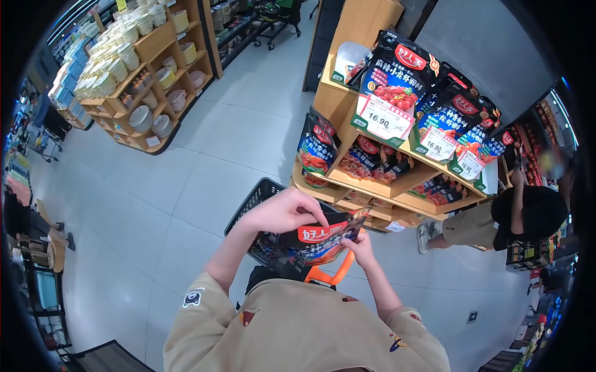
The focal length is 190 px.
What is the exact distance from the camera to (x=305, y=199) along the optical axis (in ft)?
0.932

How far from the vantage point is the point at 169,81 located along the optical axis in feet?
4.025

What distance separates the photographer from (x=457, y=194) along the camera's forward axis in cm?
70.1

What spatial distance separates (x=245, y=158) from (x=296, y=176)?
67.5 cm

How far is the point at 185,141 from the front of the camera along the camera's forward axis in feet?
5.369

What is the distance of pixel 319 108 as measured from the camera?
71.1 centimetres

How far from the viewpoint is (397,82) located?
422 mm

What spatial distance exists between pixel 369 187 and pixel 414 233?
1189mm

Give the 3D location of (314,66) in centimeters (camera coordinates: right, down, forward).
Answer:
(20.3, -136.0, 170.7)

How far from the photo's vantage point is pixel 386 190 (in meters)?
0.872

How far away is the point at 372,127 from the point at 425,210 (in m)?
0.738

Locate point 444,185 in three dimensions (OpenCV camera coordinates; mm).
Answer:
(721, -40, 711)

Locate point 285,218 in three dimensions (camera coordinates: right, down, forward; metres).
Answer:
(-0.013, 0.036, 0.268)

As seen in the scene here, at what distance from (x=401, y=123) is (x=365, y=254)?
1.184ft

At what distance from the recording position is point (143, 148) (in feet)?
4.721

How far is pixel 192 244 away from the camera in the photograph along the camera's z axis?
1.334m

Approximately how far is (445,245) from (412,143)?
4.991 feet

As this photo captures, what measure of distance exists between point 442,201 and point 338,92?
31.35 inches
